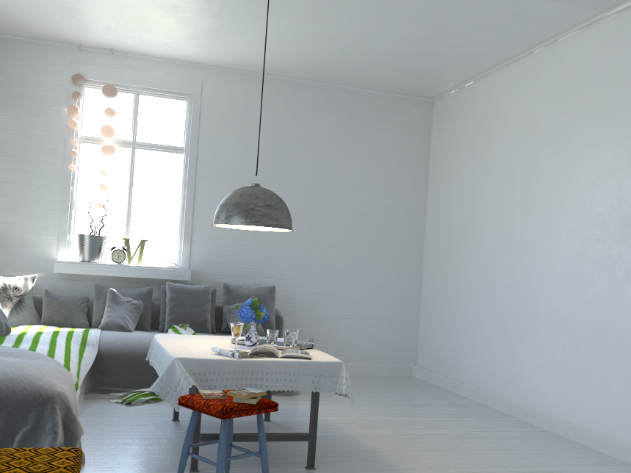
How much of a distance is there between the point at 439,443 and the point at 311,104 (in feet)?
15.3

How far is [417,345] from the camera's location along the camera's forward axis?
28.1ft

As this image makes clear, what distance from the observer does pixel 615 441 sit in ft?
16.8

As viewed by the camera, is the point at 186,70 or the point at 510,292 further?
the point at 186,70

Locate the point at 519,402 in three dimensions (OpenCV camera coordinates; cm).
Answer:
(200, 163, 636)

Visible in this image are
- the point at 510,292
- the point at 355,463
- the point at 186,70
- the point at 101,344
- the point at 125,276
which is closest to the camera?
the point at 355,463

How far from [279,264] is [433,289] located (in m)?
1.98

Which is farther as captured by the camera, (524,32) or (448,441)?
(524,32)

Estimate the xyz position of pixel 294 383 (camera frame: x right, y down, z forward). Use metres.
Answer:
(-0.14, 0.95, 4.18)

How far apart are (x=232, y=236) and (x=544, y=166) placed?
366 cm

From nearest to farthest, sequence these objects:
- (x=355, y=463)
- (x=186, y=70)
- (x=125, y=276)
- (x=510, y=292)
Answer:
(x=355, y=463) < (x=510, y=292) < (x=125, y=276) < (x=186, y=70)

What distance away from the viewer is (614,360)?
5.23m

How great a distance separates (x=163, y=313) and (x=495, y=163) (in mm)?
4002

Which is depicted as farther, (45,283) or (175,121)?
(175,121)

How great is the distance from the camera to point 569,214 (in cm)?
591

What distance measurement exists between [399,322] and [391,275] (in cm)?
63

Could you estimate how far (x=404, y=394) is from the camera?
23.6 ft

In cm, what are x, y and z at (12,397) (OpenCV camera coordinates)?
(-185, 98, 391)

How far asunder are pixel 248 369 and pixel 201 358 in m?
0.30

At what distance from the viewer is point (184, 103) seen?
25.8 ft

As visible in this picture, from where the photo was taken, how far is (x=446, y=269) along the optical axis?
7985mm

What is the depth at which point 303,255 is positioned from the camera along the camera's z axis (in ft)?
26.8

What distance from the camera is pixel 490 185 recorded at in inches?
284
